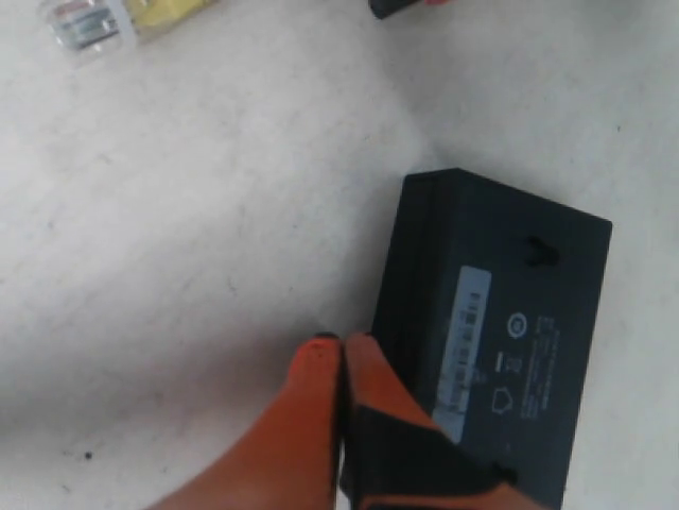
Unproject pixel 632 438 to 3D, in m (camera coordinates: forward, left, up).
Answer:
(0.180, -0.101, -0.070)

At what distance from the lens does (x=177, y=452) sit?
117 mm

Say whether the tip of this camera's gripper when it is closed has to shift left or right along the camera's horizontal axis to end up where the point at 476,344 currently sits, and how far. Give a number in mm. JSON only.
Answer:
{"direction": "right", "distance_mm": 30}

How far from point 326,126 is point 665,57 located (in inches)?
5.22

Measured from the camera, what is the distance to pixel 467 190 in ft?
0.389

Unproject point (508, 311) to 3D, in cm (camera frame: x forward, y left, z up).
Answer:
(12.3, -4.0, -1.9)

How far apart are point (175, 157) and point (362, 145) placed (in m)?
0.046

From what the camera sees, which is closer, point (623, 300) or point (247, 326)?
point (247, 326)

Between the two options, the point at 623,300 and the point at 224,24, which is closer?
the point at 224,24

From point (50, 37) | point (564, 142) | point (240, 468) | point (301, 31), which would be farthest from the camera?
point (564, 142)

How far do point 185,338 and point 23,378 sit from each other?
3.1 centimetres

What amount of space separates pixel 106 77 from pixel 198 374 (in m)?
0.067

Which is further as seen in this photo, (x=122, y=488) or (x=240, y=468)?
(x=122, y=488)

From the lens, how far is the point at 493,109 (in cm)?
15.2

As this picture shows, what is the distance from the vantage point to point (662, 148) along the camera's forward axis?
0.600ft

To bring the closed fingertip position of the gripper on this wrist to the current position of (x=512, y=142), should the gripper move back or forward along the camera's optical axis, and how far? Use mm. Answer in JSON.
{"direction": "forward", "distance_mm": 35}

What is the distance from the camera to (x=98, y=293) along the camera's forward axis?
10.9cm

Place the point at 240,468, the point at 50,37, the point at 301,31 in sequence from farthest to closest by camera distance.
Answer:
the point at 301,31 > the point at 50,37 > the point at 240,468

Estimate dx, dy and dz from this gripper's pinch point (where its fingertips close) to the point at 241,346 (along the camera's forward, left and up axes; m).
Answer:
(0.002, 0.024, 0.005)

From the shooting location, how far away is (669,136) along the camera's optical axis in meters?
0.184

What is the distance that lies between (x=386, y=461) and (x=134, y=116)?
8.5cm

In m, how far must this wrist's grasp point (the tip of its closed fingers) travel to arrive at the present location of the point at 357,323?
0.017

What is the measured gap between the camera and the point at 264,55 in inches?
4.84

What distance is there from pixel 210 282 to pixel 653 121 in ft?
0.519

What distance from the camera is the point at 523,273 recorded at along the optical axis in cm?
12.5

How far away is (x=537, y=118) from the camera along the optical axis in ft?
0.520

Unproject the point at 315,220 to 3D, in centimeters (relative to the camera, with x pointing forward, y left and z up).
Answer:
(12.9, 0.5, 0.3)
